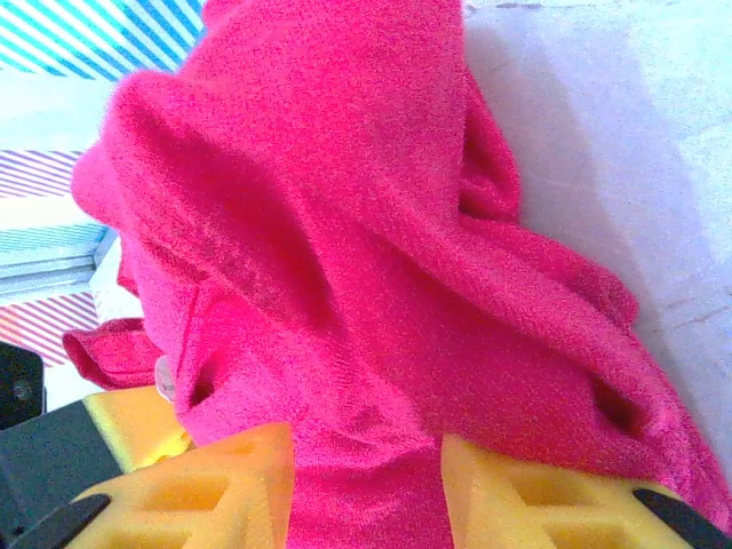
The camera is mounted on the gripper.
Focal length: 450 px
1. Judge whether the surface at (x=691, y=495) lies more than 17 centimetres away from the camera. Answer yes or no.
No
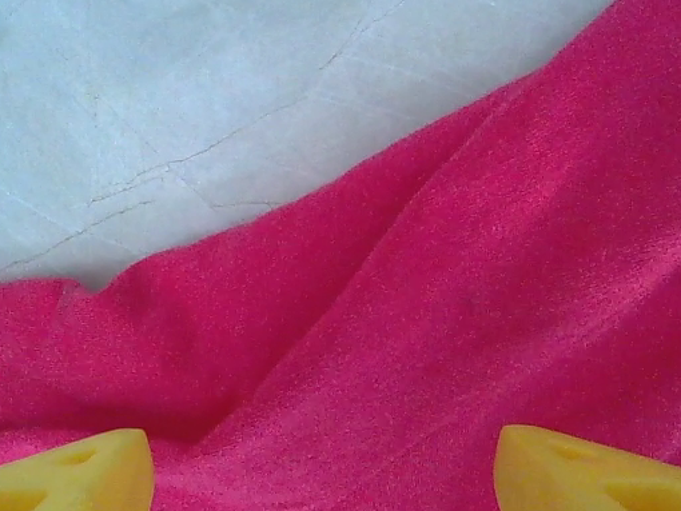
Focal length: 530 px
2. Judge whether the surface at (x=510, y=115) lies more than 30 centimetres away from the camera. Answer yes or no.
No
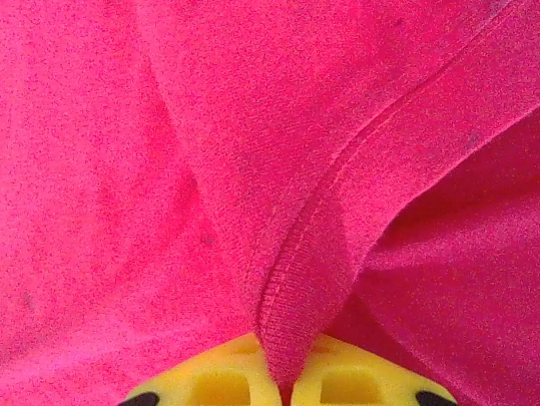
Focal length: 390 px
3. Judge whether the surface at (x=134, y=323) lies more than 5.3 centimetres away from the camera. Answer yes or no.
Yes
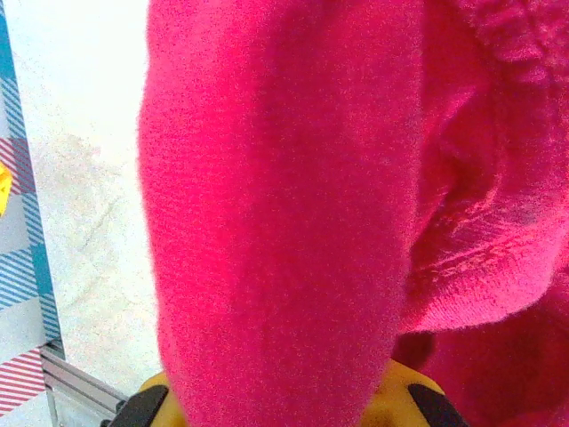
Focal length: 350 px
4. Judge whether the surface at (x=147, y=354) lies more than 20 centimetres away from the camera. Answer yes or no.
Yes
